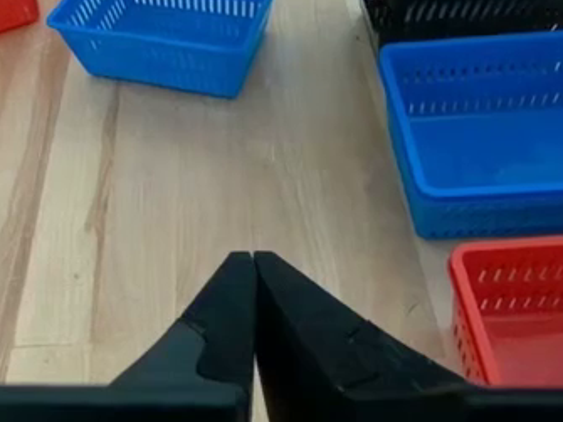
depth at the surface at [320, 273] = 12.7 in
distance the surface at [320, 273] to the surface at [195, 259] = 2.9 in
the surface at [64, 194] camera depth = 13.7 in
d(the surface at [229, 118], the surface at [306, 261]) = 4.9 in
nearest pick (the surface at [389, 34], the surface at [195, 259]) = the surface at [195, 259]
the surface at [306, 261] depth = 12.8 in
